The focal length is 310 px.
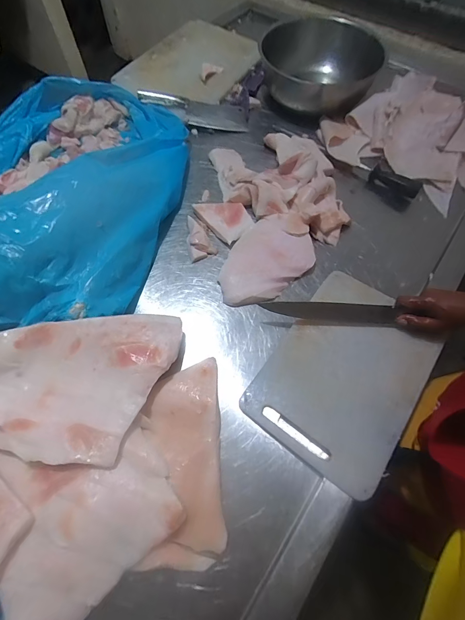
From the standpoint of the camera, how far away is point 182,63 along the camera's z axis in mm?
913

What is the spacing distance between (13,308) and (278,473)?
49.7cm

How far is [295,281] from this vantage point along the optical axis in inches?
24.85

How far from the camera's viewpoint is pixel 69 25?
70.38 inches

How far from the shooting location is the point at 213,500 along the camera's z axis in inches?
17.66

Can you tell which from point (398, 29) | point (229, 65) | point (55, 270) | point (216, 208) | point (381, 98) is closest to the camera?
point (55, 270)

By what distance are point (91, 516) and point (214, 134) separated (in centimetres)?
86.5

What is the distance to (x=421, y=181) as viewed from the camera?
2.418 feet

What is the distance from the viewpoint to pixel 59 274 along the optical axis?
20.10 inches

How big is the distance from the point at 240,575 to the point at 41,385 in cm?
40.0

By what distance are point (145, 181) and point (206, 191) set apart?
0.484ft

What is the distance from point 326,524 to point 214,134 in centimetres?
89.0

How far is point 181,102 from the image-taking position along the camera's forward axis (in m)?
0.827

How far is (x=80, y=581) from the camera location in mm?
389

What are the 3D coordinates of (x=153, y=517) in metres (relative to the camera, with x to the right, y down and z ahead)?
(-0.107, 0.282, 0.420)

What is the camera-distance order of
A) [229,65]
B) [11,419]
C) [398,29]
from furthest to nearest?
[398,29]
[229,65]
[11,419]

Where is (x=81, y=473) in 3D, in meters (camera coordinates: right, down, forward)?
(-0.212, 0.229, 0.433)

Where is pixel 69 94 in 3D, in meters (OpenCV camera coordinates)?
(-0.423, -0.559, 0.800)

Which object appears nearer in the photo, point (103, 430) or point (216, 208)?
point (103, 430)

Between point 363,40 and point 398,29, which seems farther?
point 398,29

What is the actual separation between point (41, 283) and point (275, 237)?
17.43 inches

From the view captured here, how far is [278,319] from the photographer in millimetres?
594
